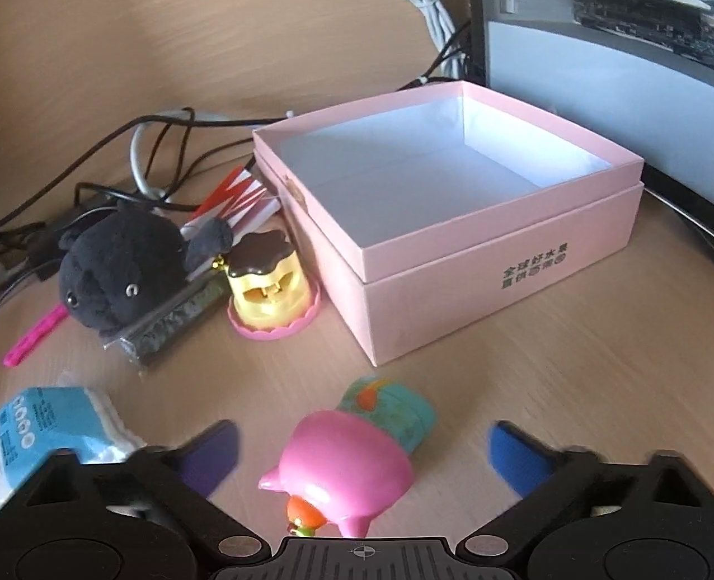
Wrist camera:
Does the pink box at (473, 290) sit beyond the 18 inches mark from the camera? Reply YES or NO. NO.
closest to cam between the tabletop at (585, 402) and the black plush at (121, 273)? tabletop
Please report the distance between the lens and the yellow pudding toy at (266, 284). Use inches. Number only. 8.3
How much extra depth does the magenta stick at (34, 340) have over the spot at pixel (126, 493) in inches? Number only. 7.1
